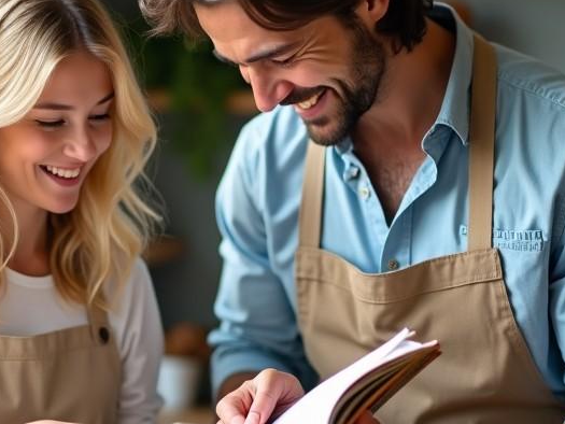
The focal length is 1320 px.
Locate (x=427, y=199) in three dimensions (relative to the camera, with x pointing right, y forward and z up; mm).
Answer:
(210, 1931, 18)

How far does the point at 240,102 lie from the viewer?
339 cm

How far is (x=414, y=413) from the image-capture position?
1914 mm

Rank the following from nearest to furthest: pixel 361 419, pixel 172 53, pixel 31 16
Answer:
pixel 361 419 → pixel 31 16 → pixel 172 53

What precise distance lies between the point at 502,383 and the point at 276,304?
1.32 feet

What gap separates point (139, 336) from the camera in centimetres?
200

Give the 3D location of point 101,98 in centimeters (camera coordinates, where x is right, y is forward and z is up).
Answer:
(-26, 186, 16)

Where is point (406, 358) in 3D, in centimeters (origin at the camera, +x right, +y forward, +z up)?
(13, 142, -16)

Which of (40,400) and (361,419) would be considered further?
(40,400)

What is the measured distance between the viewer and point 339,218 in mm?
2019

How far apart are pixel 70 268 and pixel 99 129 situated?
8.8 inches

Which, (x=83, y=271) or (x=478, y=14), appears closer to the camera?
(x=83, y=271)

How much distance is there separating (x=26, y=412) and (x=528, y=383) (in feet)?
2.34

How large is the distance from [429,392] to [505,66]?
0.49 metres

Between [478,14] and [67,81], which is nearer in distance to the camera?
[67,81]

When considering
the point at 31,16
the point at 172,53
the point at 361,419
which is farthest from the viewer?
the point at 172,53

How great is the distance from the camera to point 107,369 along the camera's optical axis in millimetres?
1947

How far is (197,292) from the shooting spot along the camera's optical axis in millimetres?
3796

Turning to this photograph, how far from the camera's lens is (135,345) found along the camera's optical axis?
78.6 inches

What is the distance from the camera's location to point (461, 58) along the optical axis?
1935 millimetres

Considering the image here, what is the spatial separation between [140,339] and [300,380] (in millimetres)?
311

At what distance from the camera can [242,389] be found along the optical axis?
172cm

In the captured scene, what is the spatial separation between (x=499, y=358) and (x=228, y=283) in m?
0.49
